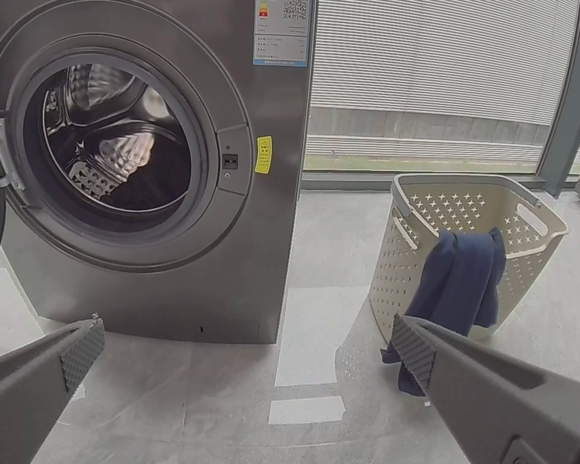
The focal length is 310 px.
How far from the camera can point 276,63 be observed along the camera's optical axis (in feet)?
1.09

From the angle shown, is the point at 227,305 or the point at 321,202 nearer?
the point at 227,305

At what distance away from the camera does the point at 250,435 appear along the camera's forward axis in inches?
21.66

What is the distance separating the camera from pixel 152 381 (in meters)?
0.60

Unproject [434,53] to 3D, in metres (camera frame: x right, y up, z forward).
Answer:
(0.605, 0.679, 1.060)

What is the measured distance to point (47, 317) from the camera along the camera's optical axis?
0.62m

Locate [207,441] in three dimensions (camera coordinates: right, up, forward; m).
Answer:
(-0.139, -0.402, 0.528)

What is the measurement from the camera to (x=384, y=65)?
1.07 metres

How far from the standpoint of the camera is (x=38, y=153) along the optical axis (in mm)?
402

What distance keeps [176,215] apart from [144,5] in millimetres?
304

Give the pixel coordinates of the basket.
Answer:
(410, 261)

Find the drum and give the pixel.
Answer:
(110, 145)

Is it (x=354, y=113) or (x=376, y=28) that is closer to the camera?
(x=376, y=28)

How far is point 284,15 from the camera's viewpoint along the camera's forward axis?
29.7 centimetres

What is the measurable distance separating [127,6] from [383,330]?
0.81 m

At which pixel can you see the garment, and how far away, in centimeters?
(456,282), 48.8 centimeters

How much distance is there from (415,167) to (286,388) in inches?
44.55

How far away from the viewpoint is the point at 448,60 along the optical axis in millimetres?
1083

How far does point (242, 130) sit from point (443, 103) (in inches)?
45.76

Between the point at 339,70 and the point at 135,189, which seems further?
the point at 339,70
